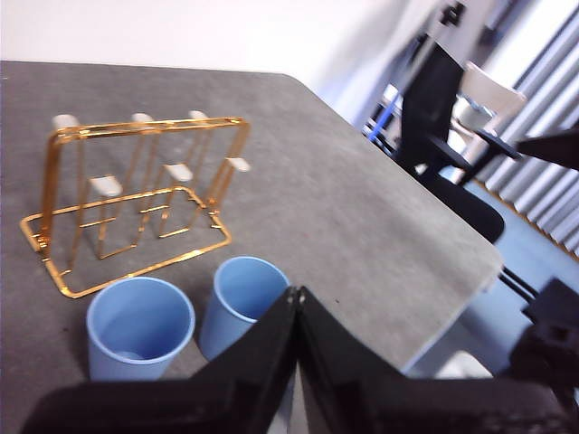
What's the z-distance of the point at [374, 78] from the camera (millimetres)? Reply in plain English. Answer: From the viewpoint of this photo, the point at [374, 78] is 1511 mm away.
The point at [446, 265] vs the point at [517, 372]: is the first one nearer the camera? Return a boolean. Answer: False
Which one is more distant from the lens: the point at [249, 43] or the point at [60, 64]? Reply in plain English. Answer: Checking the point at [249, 43] against the point at [60, 64], the farther from the camera turns out to be the point at [249, 43].
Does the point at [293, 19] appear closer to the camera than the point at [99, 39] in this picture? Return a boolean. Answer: False
